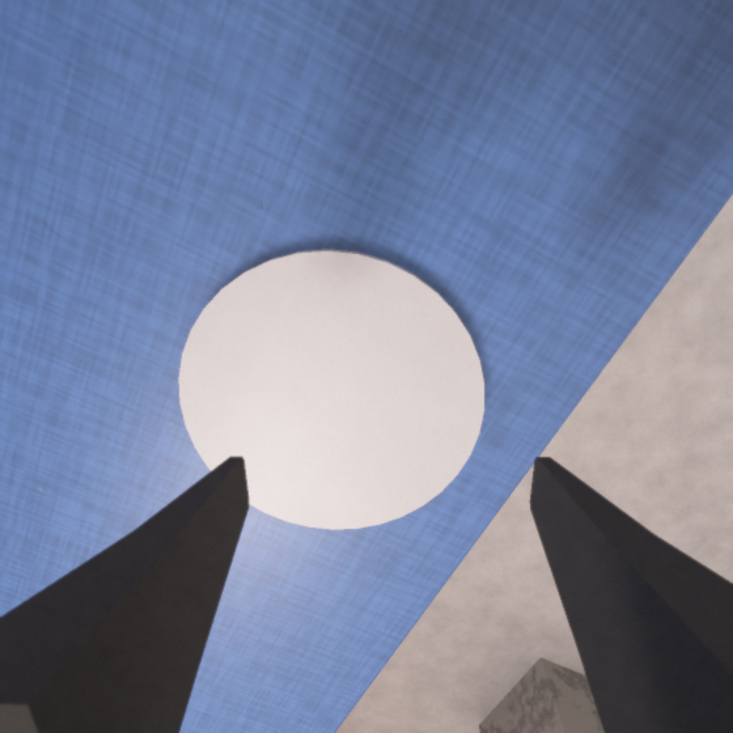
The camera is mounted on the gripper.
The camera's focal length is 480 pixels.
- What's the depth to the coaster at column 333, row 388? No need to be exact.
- Depth: 0.15 m.
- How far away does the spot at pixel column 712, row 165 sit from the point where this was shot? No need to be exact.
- I'd say 0.13 m.
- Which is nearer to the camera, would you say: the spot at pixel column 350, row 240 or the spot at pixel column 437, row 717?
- The spot at pixel column 350, row 240, by the look of it.
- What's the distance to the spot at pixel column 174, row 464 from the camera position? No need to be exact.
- 0.17 m.
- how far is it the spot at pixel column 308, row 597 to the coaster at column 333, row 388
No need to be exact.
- About 0.09 m.
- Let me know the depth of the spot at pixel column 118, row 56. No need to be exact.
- 0.13 m or so.
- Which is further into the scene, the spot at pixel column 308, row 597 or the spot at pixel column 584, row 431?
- It's the spot at pixel column 584, row 431.
